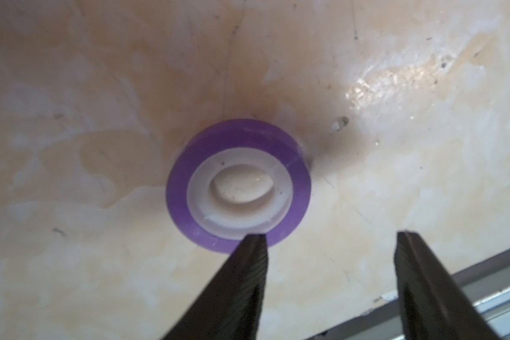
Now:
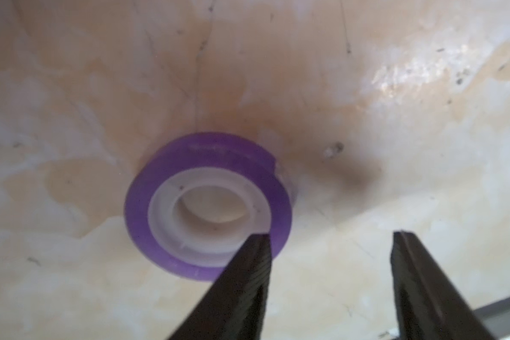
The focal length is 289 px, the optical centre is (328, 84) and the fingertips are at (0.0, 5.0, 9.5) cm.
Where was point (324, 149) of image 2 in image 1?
[332, 123]
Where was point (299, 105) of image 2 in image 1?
[313, 84]
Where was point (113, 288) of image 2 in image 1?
[132, 259]
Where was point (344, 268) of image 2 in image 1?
[345, 234]
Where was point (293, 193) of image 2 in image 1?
[310, 169]
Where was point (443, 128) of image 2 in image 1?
[430, 105]
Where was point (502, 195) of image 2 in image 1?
[477, 164]
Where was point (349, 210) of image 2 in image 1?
[352, 178]
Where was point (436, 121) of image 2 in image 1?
[424, 99]
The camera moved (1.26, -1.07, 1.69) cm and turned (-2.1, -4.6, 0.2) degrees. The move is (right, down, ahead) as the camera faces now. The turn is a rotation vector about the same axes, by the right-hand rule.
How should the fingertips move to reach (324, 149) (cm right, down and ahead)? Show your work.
Same point in image 1: (332, 123)
Lens distortion: small
Corrected for the turn = (332, 123) rotated by (2.1, 4.6, -0.2) degrees = (355, 112)
Shift in y = 112 - 149 = -37 px
Pixels from centre = 112 - 84 = 28 px
Depth = (focal length × move down - pixels from centre × move ahead) / shift = (289 × (-1.07) - 28 × 1.69) / (-37) = (-309.23 - 47.32) / (-37) = -356.55 / (-37) = 9.6 cm
Right of the camera ≈ -0.1 cm
Down from the camera ≈ 2.0 cm
Offset = (right, down, depth) - fingertips = (-0.1, 2.0, 9.6) - (0.0, 5.0, 9.5) = (-0.1, -3.0, 0.1) cm
Is that point where the fingertips would close? no
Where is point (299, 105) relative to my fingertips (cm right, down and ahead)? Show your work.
Same point in image 1: (313, 84)
Lens distortion: small
Corrected for the turn = (313, 84) rotated by (2.1, 4.6, -0.2) degrees = (336, 73)
Shift in x = 336 - 299 = 37 px
Pixels from centre = 336 - 328 = 8 px
Depth = (focal length × move right - pixels from centre × move ahead) / shift = (289 × 1.26 - 8 × 1.69) / 37 = (364.14 - 13.52) / 37 = 350.62 / 37 = 9.5 cm
Right of the camera = (x - centre x) × depth / focal length = (299 - 328) × 9.5 / 289 = -1.0 cm
Down from the camera = (y - centre y) × depth / focal length = (105 - 84) × 9.5 / 289 = 0.7 cm
Offset = (right, down, depth) - fingertips = (-1.0, 0.7, 9.5) - (0.0, 5.0, 9.5) = (-1.0, -4.3, 0.0) cm
Is that point where the fingertips would close? no
